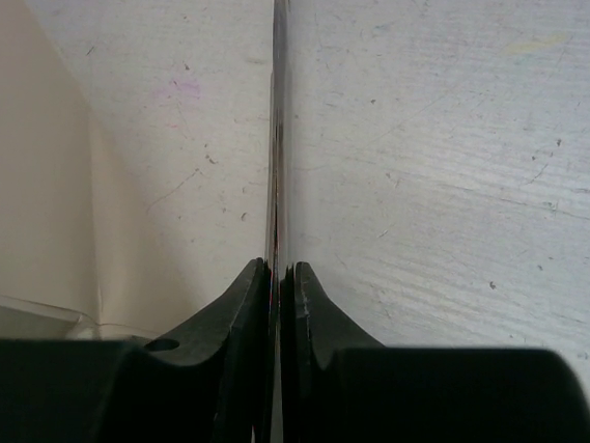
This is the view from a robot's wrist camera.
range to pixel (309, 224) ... 6.3 inches.
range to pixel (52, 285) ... 7.2 inches.
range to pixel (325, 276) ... 5.9 inches.
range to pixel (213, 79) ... 7.7 inches.
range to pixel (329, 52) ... 7.3 inches.
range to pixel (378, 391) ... 1.2 inches.
